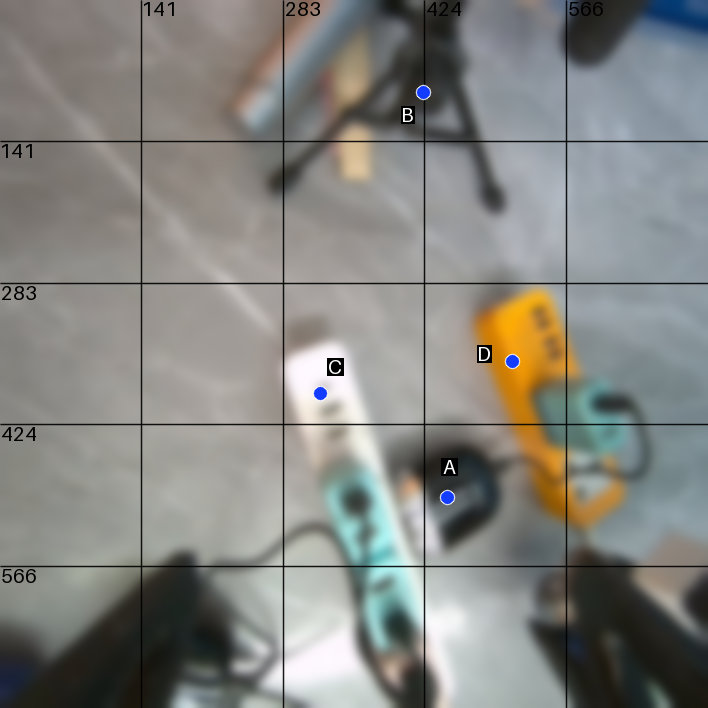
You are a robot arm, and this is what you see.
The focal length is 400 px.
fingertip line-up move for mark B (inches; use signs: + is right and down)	[+1, -4]
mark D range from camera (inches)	11
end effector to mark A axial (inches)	5
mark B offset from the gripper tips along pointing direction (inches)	8
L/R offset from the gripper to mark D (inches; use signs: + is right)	+3
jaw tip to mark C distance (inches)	6
